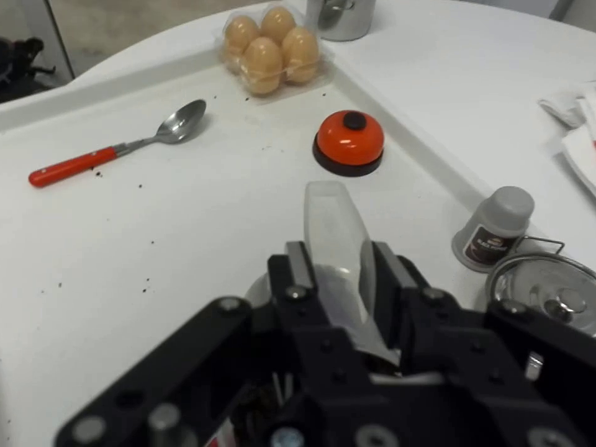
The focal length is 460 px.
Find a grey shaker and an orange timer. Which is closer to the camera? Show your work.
Grey shaker: pixel (493, 226), depth ≈ 35.3 cm
Orange timer: pixel (351, 139), depth ≈ 43.1 cm
Depths: 35.3 < 43.1
Answer: grey shaker
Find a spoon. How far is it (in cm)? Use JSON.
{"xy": [176, 124], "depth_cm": 47.8}
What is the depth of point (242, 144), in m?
0.481
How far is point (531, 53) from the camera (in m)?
0.587
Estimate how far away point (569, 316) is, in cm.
31.8
